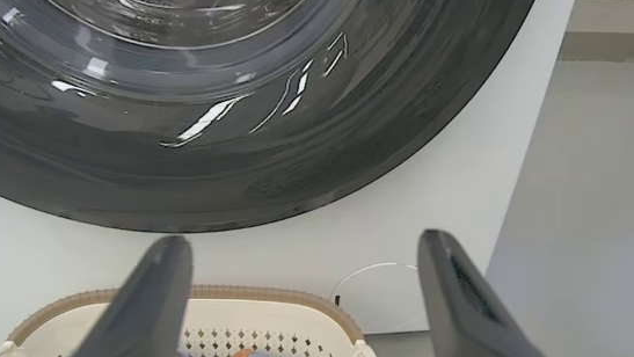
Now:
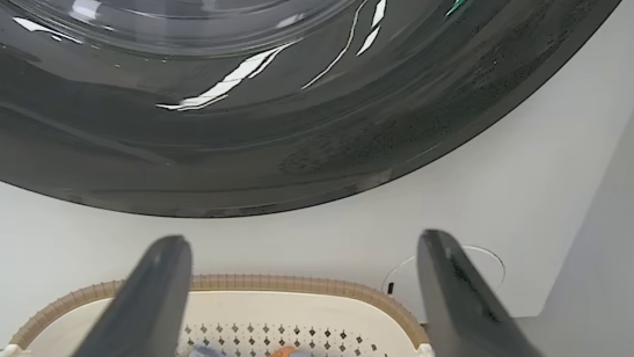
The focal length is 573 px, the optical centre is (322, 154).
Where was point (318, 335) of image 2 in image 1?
[272, 339]
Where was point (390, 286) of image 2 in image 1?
[336, 298]
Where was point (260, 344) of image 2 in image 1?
[222, 348]
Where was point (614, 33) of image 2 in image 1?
[508, 86]
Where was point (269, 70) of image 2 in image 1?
[233, 113]
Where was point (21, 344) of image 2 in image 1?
[16, 341]
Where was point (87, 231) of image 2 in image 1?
[75, 245]
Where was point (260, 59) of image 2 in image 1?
[227, 102]
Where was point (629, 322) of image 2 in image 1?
[548, 335]
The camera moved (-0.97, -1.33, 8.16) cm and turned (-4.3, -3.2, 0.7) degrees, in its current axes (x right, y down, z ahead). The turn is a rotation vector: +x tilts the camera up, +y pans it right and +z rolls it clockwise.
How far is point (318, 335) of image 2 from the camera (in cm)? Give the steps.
Same point in image 1: (272, 339)
Lens distortion: small
Without the rotation = (272, 339) rotated by (4.3, 3.2, -0.7) degrees = (307, 292)
Parallax in y = 292 − 335 = -43 px
Pixels from centre = 292 − 154 = 138 px
Depth = (focal length × move down − pixels from centre × move ahead) / parallax = (573 × (-1.33) − 138 × 8.16) / (-43) = (-762.09 − 1126.08) / (-43) = -1888.17 / (-43) = 43.9 cm
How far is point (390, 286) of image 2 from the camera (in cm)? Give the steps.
Same point in image 1: (336, 298)
Lens distortion: small
Without the rotation = (336, 298) rotated by (4.3, 3.2, -0.7) degrees = (369, 253)
Parallax in y = 253 − 286 = -33 px
Pixels from centre = 253 − 154 = 99 px
Depth = (focal length × move down − pixels from centre × move ahead) / parallax = (573 × (-1.33) − 99 × 8.16) / (-33) = (-762.09 − 807.84) / (-33) = -1569.93 / (-33) = 47.6 cm
